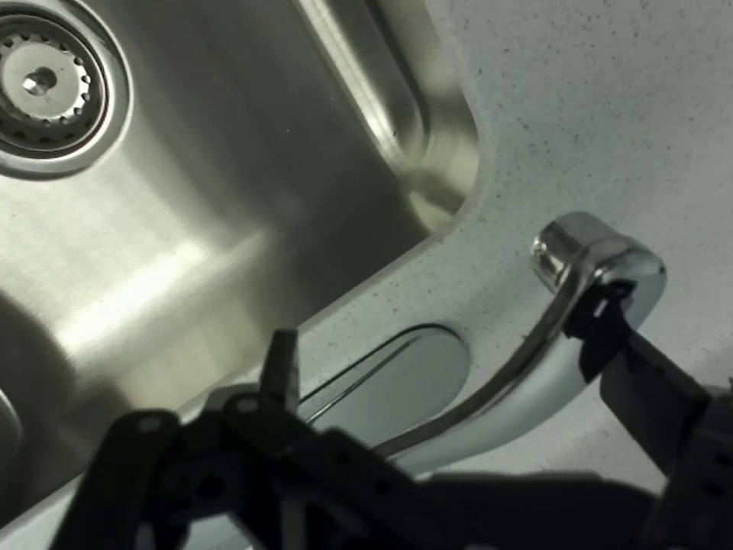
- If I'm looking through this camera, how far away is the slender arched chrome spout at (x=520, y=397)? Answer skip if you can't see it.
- 167 millimetres
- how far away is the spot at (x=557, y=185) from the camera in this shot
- 295 millimetres
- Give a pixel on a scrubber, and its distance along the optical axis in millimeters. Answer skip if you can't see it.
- skip
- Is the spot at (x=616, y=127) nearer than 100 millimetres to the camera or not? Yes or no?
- No
